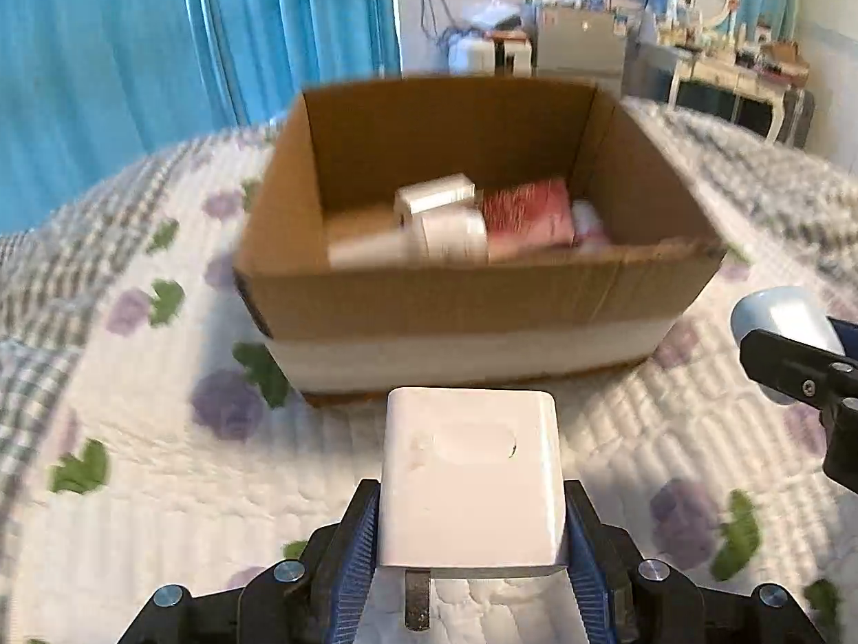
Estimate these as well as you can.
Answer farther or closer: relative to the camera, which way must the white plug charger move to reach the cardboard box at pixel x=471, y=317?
Farther.

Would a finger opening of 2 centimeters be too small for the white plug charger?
Yes.

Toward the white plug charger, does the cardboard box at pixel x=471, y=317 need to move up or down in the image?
Down.

